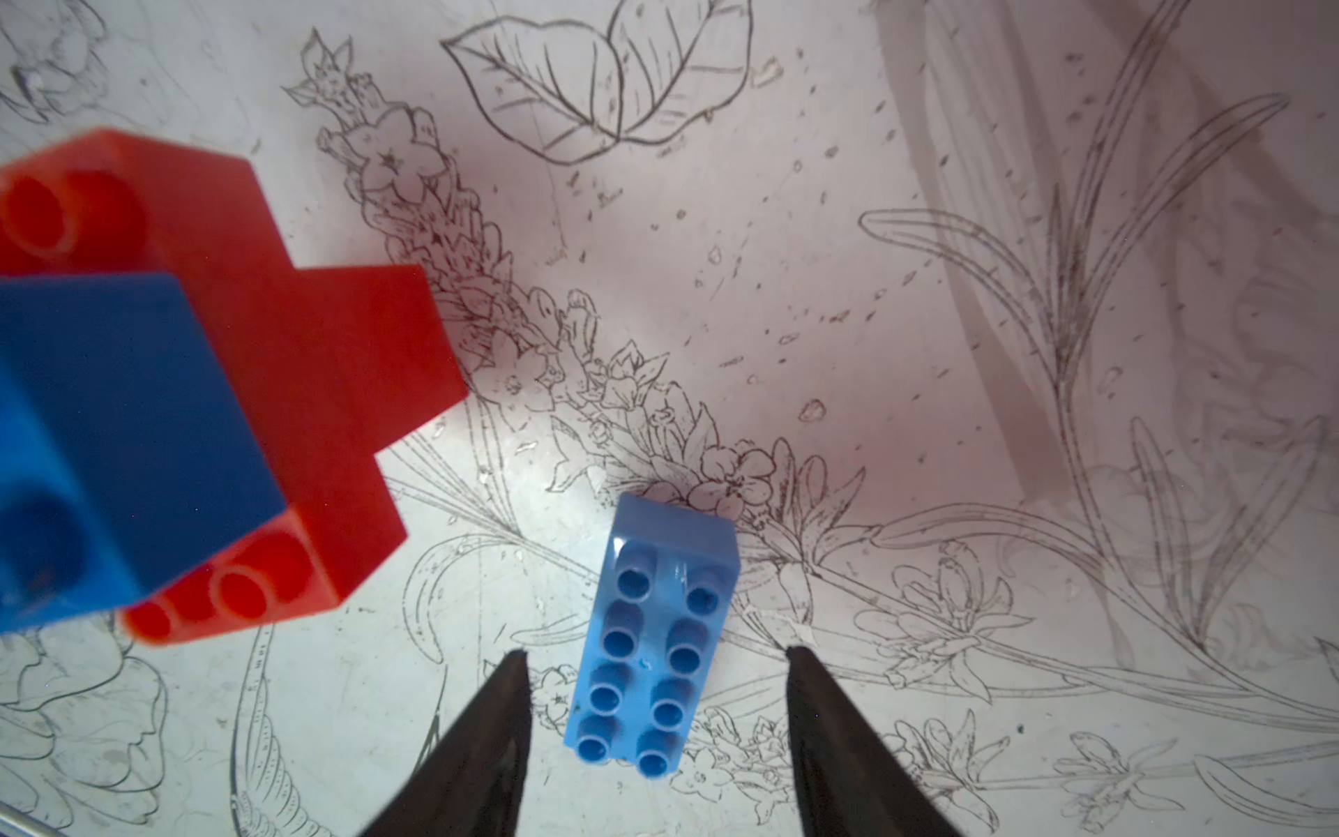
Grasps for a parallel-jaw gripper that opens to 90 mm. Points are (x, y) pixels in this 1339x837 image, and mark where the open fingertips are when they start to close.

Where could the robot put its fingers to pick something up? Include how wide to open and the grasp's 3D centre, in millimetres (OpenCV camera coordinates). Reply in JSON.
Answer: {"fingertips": [[555, 594], [745, 641]], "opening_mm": 54, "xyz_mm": [-2, 53, 129]}

